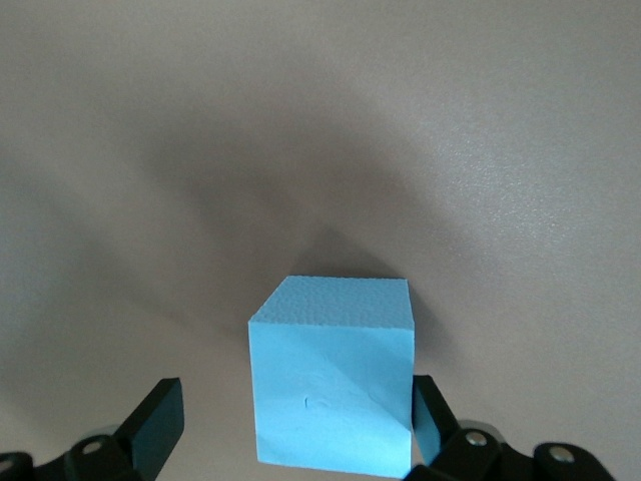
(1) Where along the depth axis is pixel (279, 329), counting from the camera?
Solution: 5.2 inches.
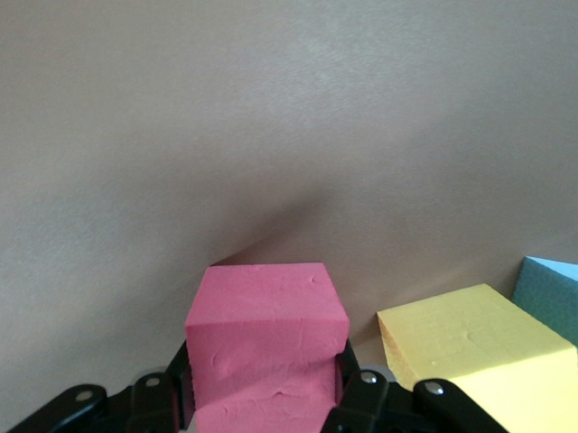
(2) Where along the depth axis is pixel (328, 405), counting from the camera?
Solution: 5.1 inches.
